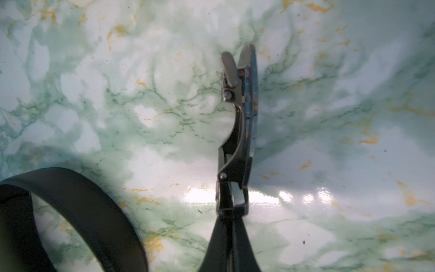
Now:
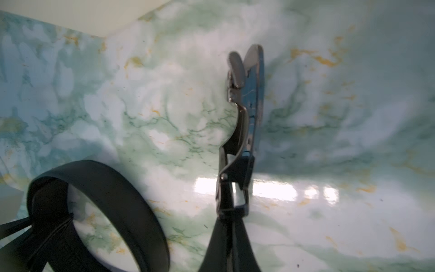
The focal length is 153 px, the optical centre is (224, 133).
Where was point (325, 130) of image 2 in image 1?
[322, 81]
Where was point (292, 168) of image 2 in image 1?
[291, 127]
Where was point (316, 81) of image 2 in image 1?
[309, 30]
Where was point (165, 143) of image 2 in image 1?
[152, 119]
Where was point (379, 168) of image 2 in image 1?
[380, 115]
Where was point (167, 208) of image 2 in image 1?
[156, 196]
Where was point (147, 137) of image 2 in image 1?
[133, 114]
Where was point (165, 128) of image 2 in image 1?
[152, 101]
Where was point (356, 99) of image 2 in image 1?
[350, 44]
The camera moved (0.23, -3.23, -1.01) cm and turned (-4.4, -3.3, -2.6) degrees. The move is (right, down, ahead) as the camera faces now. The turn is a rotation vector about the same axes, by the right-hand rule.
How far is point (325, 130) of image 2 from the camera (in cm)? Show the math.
Same point in image 1: (322, 81)
Lens distortion: small
Corrected for the turn = (322, 81) rotated by (4.4, 3.3, 2.6) degrees = (341, 70)
Shift in y = 70 - 130 = -60 px
Pixels from centre = 70 - 133 = -63 px
Depth = (focal length * move down - pixels from centre * move ahead) / shift = (153 * (-3.23) - (-63) * (-1.01)) / (-60) = (-494.19 - 63.63) / (-60) = -557.82 / (-60) = 9.3 cm
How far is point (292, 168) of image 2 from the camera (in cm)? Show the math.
Same point in image 1: (291, 127)
Lens distortion: small
Corrected for the turn = (291, 127) rotated by (4.4, 3.3, 2.6) degrees = (303, 118)
Shift in y = 118 - 168 = -50 px
Pixels from centre = 118 - 133 = -15 px
Depth = (focal length * move down - pixels from centre * move ahead) / shift = (153 * (-3.23) - (-15) * (-1.01)) / (-50) = (-494.19 - 15.15) / (-50) = -509.34 / (-50) = 10.2 cm
